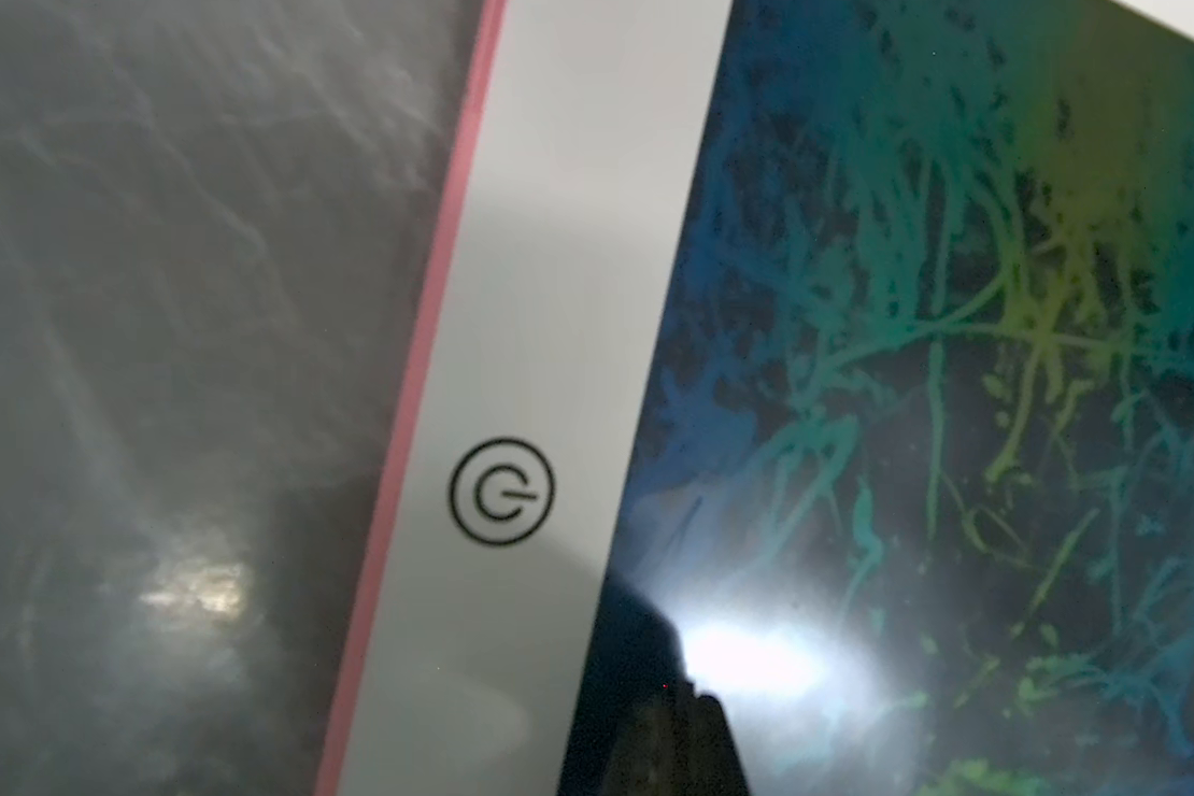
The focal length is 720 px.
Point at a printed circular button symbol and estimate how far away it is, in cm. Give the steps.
Pixel: (502, 487)
Edge pixels: (452, 516), (548, 468)
Size in pixels = √((548 − 452)² + (516 − 468)²) = 107 px
True size ≈ 1.3 cm
Distance = focal length × true size ÷ size in pixels = 720 × 1.3 ÷ 107 = 8.7 cm
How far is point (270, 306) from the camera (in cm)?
8.3
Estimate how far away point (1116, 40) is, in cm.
11.3
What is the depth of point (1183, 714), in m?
0.126
